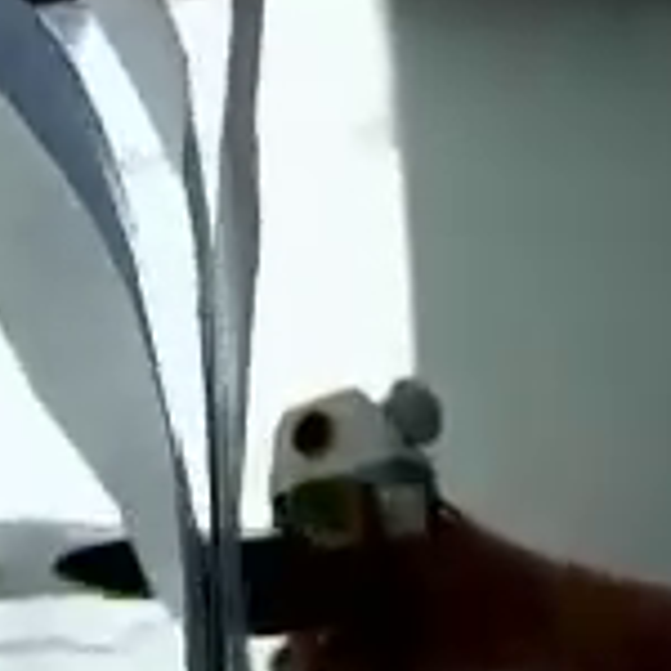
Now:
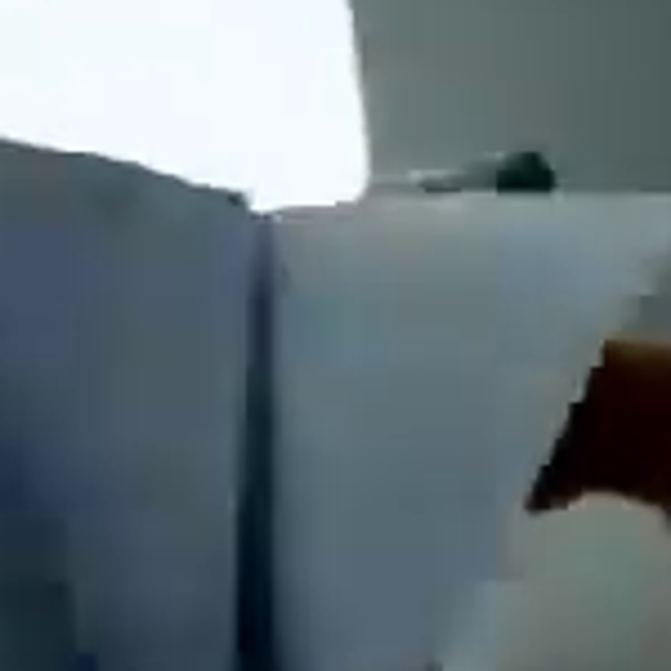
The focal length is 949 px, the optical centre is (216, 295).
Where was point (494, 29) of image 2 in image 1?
[544, 298]
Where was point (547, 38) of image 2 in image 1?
[595, 308]
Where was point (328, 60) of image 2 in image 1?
[383, 321]
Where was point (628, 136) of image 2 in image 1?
[667, 405]
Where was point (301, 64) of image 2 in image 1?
[358, 323]
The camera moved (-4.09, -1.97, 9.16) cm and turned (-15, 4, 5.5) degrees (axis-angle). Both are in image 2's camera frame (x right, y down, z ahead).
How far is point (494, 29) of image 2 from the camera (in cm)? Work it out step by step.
Same point in image 1: (544, 298)
Lens distortion: too large to triangulate
Estimated depth ≈ 231.0 cm
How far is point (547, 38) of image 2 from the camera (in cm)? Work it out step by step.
Same point in image 1: (595, 308)
Lens distortion: too large to triangulate
Estimated depth ≈ 228.5 cm
